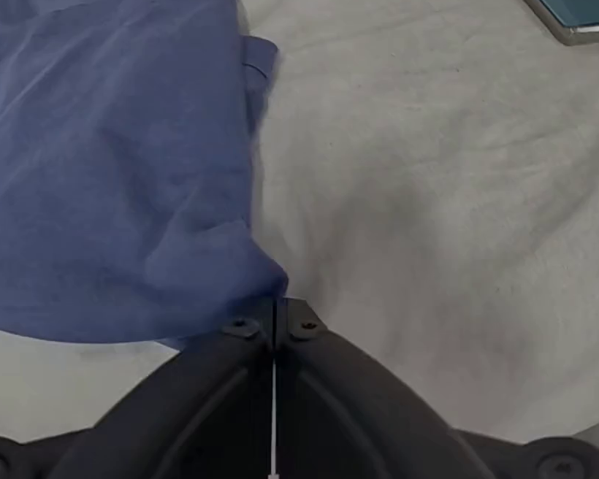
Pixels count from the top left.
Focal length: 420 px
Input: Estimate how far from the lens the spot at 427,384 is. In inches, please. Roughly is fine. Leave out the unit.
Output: 5
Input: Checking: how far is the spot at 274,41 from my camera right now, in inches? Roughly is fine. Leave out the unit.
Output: 7
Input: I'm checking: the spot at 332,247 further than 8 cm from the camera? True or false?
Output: True
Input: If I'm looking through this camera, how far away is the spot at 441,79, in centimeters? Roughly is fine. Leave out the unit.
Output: 17
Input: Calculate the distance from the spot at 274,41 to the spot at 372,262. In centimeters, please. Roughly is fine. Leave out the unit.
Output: 12
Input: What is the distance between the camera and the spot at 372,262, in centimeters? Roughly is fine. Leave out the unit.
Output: 14
